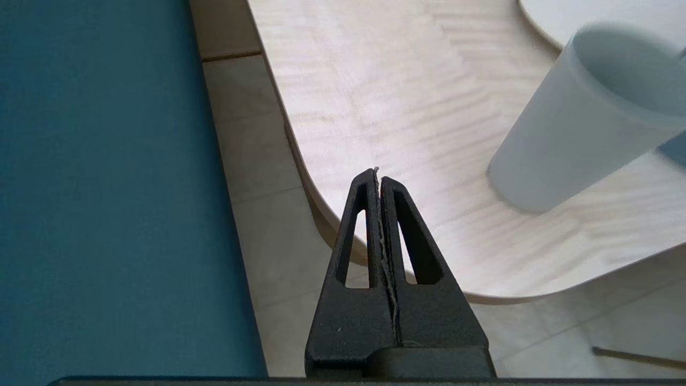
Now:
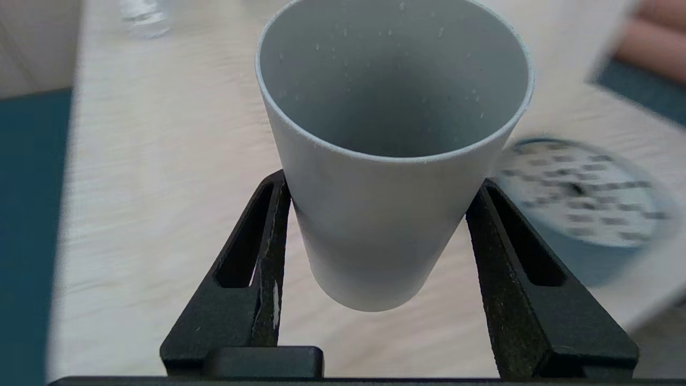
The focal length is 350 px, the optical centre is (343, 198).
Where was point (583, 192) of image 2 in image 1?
out of view
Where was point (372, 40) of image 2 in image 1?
out of view
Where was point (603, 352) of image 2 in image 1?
on the gripper
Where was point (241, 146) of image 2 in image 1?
[399, 18]
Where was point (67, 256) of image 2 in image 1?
[281, 92]
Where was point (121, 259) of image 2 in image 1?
[328, 102]
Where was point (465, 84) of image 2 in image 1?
out of view
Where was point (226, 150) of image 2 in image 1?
[387, 20]
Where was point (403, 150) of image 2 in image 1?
out of view
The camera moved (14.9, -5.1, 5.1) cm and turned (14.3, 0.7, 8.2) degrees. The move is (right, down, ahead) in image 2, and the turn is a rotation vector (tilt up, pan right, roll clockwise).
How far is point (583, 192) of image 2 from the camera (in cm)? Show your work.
In image 1: out of view, so can't triangulate
Estimated depth ~ 29.6 cm
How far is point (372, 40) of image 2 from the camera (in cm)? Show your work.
In image 1: out of view, so can't triangulate
Estimated depth ~ 11.9 cm
